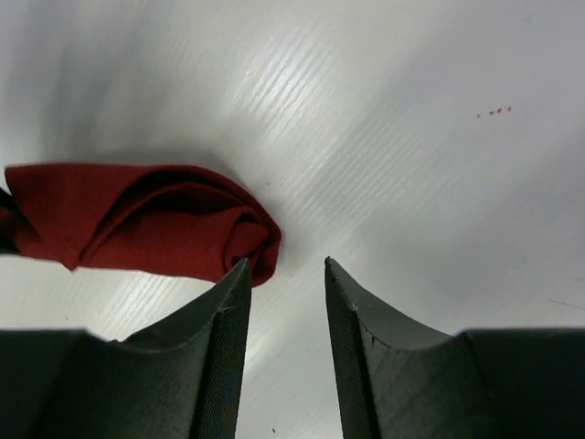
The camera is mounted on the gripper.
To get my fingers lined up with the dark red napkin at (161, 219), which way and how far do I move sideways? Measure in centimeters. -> 7.6 centimetres to the left.
